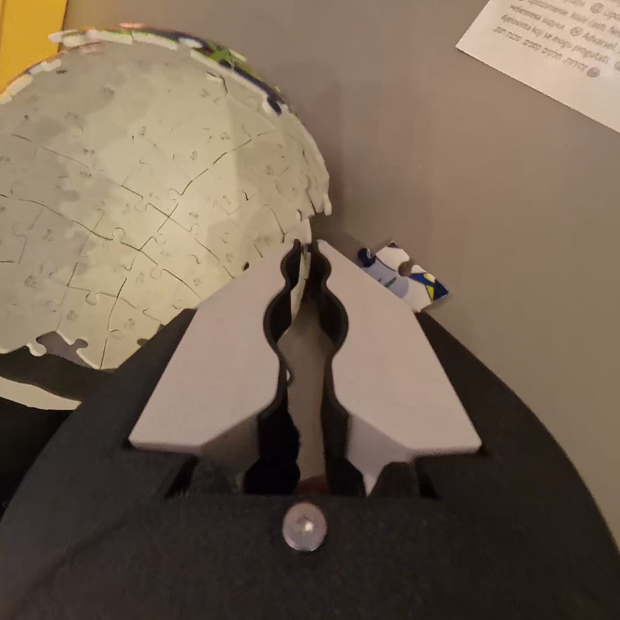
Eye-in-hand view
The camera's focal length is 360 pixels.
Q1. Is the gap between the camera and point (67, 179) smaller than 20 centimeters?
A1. yes

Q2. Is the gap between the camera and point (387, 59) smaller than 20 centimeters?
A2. yes

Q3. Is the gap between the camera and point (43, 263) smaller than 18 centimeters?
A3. yes

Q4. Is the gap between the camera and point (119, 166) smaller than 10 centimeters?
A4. no

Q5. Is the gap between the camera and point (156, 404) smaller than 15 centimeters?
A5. yes

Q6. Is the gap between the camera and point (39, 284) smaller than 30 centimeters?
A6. yes

